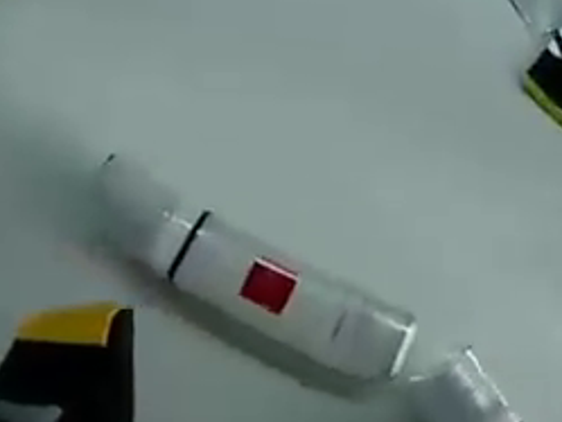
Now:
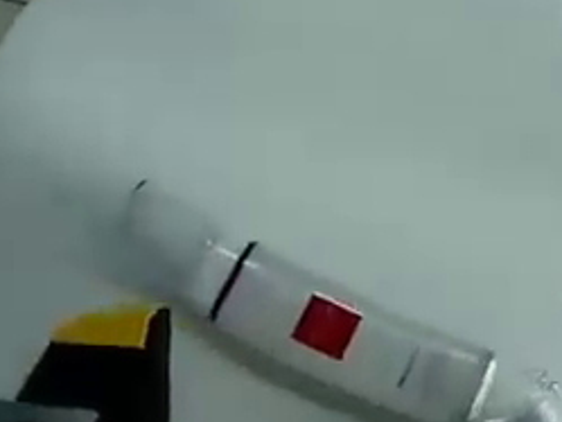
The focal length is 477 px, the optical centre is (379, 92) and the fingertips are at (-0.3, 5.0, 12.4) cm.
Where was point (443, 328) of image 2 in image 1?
[370, 289]
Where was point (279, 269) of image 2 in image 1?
[228, 237]
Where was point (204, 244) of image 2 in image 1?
[162, 216]
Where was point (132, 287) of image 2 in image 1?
[94, 252]
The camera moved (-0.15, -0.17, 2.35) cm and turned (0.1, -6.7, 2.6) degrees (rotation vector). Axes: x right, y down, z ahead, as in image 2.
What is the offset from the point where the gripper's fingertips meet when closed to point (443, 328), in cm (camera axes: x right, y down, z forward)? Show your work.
Same point in image 1: (370, 289)
Lens distortion: too large to triangulate
Depth by eye ≈ 15.0 cm
Right of the camera ≈ 2.2 cm
Down from the camera ≈ 8.2 cm
From the fingertips = (right, down, depth) − fingertips = (2.2, 8.2, 15.0) − (-0.3, 5.0, 12.4) = (2.5, 3.2, 2.6) cm
Is that point where the fingertips would close? no
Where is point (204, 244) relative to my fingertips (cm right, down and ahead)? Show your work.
Same point in image 1: (162, 216)
Lens distortion: too large to triangulate
Depth by eye ≈ 15.0 cm
Right of the camera ≈ -6.0 cm
Down from the camera ≈ 5.2 cm
From the fingertips = (right, down, depth) − fingertips = (-6.0, 5.2, 15.0) − (-0.3, 5.0, 12.4) = (-5.7, 0.2, 2.6) cm
Is that point where the fingertips would close? no
